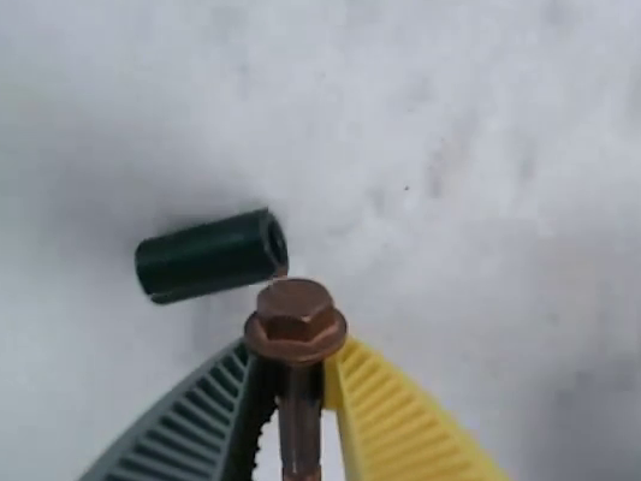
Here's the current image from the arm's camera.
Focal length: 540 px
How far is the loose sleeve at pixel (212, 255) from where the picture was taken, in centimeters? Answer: The depth is 13.4 cm.
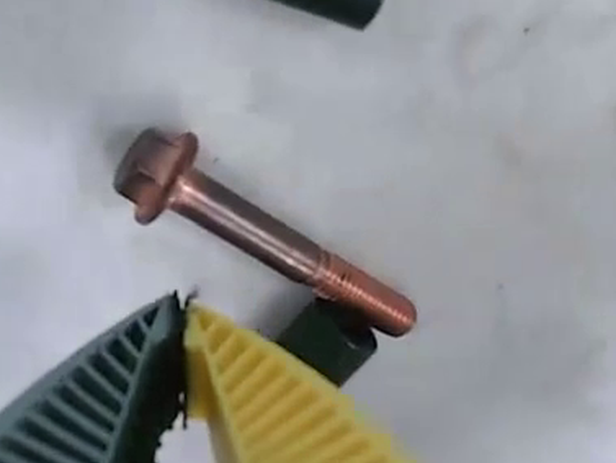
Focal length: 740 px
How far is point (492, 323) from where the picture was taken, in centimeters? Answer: The depth is 18.3 cm.
